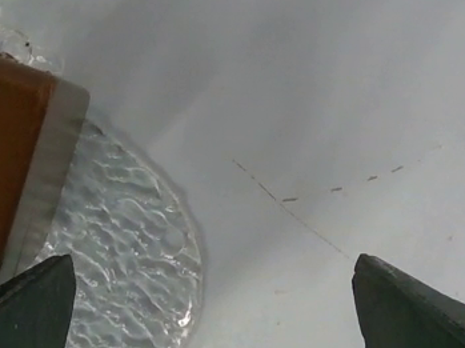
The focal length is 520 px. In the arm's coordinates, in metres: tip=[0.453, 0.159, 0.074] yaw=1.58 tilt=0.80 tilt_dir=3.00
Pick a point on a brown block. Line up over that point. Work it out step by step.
Brown block: pixel (16, 118)
Going straight down, the gripper lands at: (194, 238)
Error right in the picture: about -0.047 m
Error up in the picture: about 0.040 m
Picture right, in the arm's axes = (cos(yaw), sin(yaw)) = (cos(1.58), sin(1.58)) = (-0.009, 1.000)
Picture up, in the arm's axes = (-sin(yaw), cos(yaw)) = (-1.000, -0.009)
Move = error right * picture right + error up * picture up = -0.047 * (-0.009, 1.000) + 0.040 * (-1.000, -0.009) = (-0.040, -0.047) m
Target = tip + move = (0.453, 0.159) + (-0.040, -0.047) = (0.413, 0.112) m
Distance to move = sqrt((-0.040)^2 + (-0.047)^2) = 0.062 m
Lined up already (within 0.02 m)? 0.062 >= 0.02, so no
